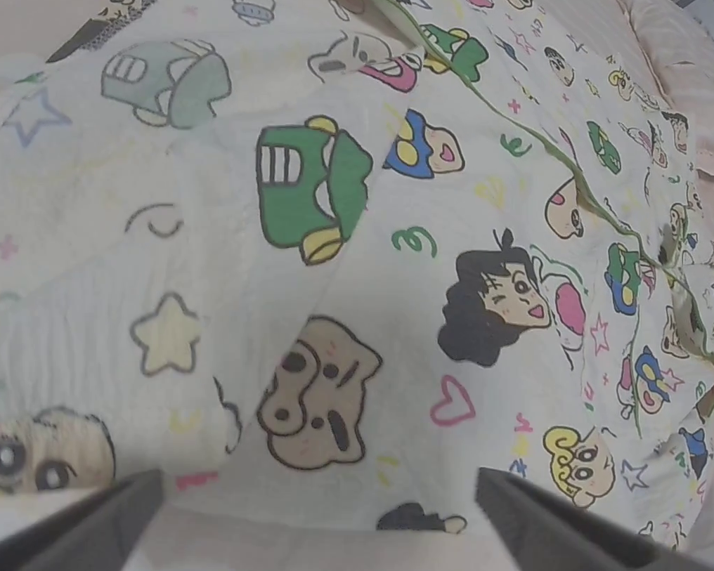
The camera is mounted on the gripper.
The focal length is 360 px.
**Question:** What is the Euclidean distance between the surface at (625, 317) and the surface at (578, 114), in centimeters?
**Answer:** 16.9 centimeters

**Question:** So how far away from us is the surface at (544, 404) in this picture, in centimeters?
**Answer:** 15.4 centimeters

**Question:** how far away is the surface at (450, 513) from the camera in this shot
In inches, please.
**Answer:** 5.0 inches

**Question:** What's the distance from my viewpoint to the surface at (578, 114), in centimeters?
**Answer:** 26.3 centimeters

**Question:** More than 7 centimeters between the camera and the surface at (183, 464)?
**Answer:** yep

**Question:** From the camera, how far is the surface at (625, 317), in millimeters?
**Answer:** 212 millimeters

